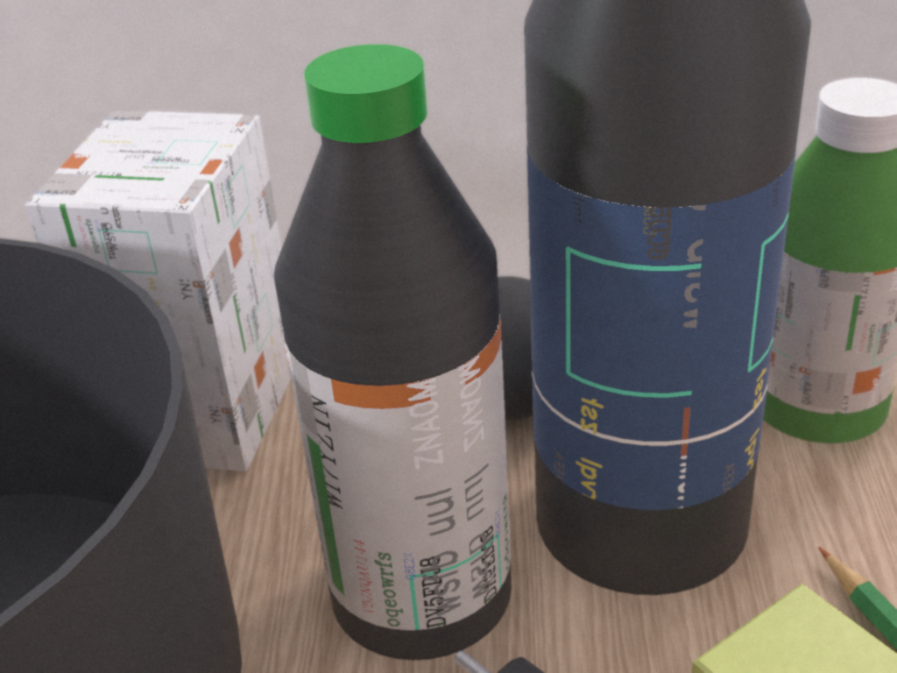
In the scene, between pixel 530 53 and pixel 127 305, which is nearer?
pixel 530 53

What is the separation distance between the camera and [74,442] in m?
0.433

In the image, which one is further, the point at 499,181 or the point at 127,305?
the point at 499,181

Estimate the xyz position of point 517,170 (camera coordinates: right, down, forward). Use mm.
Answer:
(41, -99, 710)

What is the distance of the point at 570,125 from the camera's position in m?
0.310

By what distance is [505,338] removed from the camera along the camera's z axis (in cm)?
44.0

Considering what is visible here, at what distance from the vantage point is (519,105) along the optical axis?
68.5 centimetres

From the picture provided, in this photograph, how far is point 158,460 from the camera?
0.296 metres

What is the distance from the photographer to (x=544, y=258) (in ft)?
1.137

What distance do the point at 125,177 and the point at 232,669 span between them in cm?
17.1

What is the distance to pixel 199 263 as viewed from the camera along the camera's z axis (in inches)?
15.92

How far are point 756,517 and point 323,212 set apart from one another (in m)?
0.210

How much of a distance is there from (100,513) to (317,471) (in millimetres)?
130

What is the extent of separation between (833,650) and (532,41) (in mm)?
196

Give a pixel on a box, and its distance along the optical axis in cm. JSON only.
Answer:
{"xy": [187, 253], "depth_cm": 40.3}

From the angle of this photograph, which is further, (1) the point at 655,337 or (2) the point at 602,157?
(1) the point at 655,337

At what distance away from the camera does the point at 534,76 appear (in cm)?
31.7

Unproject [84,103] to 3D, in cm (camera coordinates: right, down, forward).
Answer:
(-21.2, -13.5, 69.2)
